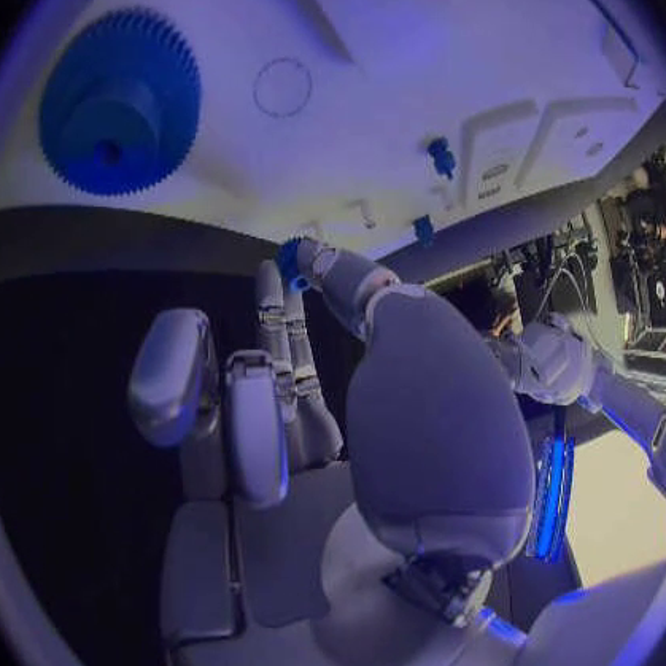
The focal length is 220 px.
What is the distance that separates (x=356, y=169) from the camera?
127 millimetres

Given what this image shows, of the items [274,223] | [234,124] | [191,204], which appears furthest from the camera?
[274,223]

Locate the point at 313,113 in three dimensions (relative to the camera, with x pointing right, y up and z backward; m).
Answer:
(-0.010, 0.083, -0.082)

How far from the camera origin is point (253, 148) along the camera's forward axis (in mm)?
89

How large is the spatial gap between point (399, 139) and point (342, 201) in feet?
0.198

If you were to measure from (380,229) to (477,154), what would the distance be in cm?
11.9

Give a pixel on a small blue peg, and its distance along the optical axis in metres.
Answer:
[441, 156], 0.114 metres

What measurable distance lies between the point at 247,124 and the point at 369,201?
0.113 m

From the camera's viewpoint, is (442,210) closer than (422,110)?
No

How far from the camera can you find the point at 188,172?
8.4cm

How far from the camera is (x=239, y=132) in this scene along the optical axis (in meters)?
0.078

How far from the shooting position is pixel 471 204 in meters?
0.195

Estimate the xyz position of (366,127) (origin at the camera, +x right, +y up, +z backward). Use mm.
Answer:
(17, 90, -96)

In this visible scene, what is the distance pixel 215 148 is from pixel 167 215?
5.3cm

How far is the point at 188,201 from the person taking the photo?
0.330ft

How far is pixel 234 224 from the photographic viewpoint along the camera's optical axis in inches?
5.51

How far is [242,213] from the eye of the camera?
0.133 m

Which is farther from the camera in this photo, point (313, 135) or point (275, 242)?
point (275, 242)

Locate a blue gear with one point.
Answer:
(118,102)
